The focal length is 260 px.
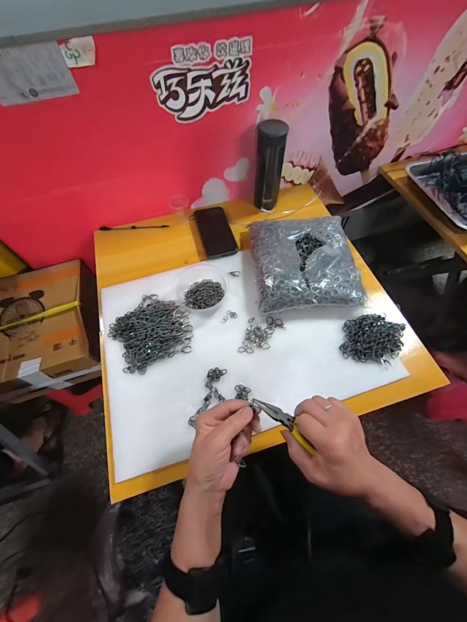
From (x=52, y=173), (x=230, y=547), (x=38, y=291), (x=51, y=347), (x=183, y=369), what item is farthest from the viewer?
(x=38, y=291)

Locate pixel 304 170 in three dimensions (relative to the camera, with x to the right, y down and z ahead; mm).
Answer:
(200, -395, 724)

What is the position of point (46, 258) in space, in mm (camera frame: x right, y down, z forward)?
(-527, -149, 724)

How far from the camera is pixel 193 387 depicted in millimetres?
474

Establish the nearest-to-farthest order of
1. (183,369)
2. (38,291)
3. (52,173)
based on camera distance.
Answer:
(183,369)
(52,173)
(38,291)

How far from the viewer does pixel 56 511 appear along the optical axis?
2.796 feet

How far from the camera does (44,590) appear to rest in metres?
0.763

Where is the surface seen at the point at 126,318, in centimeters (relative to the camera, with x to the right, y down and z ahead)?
(-21.8, 1.4, 52.2)

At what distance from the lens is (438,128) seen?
28.01 inches

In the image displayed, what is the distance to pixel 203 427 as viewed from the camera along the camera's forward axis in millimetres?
341

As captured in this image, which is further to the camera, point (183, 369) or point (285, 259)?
point (285, 259)

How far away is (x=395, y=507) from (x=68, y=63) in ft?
2.583

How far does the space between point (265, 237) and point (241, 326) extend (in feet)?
0.719

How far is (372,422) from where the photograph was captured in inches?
34.68

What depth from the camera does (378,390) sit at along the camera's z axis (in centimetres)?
51.5

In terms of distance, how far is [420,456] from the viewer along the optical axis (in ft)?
2.736

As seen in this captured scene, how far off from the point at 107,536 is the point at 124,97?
3.744 feet

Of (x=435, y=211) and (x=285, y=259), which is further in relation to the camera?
(x=435, y=211)

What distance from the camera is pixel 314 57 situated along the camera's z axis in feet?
1.671

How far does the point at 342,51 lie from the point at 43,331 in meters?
0.933

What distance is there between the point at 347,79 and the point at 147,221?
0.568m

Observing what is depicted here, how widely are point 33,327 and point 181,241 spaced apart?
45.6 cm

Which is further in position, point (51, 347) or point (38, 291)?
point (38, 291)
